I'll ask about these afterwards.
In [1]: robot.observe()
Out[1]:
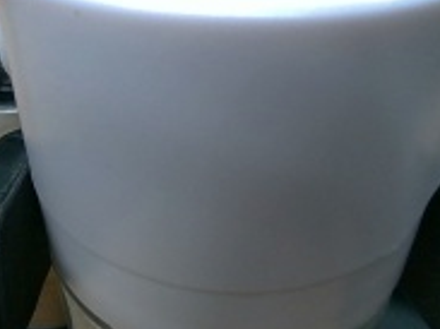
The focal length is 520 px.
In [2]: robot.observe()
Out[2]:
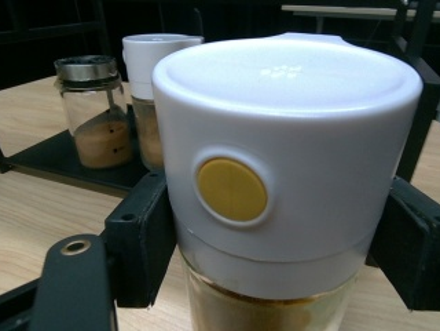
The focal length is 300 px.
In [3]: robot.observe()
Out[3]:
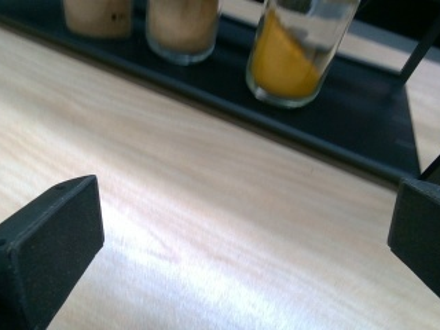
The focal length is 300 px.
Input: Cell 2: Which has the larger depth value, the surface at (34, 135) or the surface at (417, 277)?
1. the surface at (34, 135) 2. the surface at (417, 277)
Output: 1.
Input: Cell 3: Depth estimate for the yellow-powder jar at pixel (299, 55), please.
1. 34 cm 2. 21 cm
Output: 2.
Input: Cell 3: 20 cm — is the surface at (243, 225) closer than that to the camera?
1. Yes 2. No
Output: 1.
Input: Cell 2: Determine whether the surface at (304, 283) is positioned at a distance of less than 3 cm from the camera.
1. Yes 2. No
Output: 2.
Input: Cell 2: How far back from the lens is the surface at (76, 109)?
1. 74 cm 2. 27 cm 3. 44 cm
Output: 2.
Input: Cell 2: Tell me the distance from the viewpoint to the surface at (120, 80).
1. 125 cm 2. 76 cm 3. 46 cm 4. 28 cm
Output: 4.
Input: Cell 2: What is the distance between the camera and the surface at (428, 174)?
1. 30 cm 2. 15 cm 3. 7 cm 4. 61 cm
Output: 1.
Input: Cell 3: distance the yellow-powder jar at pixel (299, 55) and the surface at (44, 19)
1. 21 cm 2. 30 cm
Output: 1.
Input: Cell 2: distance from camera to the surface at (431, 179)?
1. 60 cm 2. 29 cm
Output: 2.
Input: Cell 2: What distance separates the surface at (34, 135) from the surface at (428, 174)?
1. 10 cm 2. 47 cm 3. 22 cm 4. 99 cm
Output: 2.
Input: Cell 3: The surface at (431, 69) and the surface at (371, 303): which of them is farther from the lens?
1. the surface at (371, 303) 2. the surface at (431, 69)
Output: 2.
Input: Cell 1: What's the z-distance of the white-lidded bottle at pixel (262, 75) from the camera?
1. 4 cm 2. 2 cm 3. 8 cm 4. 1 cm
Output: 1.
